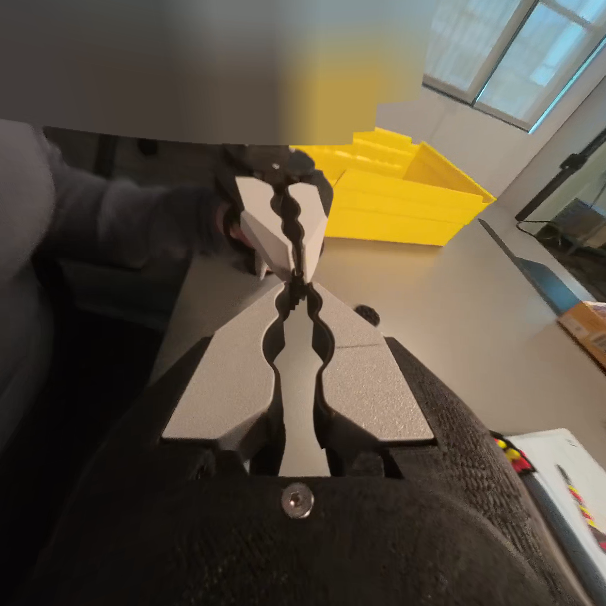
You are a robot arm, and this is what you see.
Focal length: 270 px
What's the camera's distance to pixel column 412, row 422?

6.7 cm

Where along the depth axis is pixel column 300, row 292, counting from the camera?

15.4 cm

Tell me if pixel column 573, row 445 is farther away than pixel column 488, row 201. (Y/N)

N

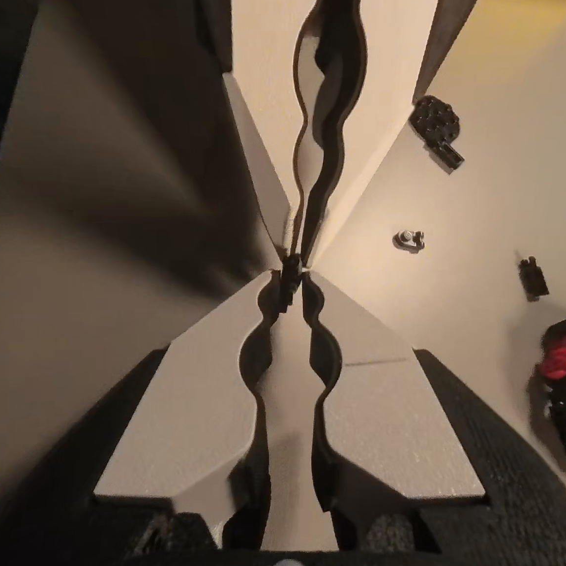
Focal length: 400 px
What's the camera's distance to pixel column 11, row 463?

11.7 cm

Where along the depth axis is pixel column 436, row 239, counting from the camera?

20.3 cm

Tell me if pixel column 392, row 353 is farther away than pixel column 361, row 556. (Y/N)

Y

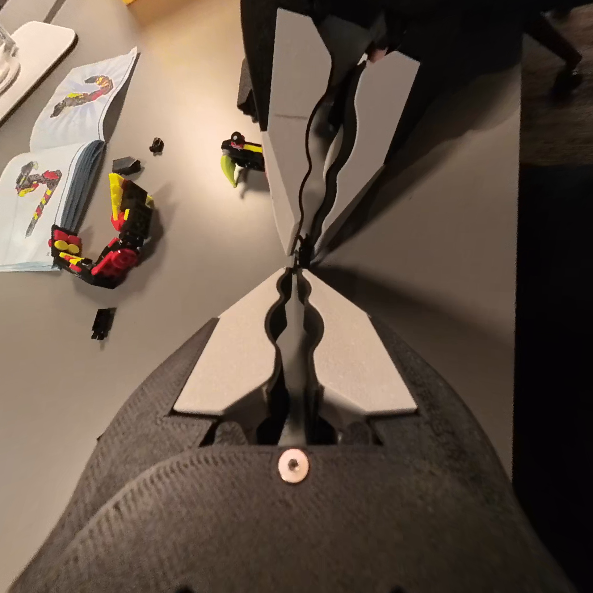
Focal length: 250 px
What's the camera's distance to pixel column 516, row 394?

16.1 cm

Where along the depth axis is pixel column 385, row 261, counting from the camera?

14.7 cm

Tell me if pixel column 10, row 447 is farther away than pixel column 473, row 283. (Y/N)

Y

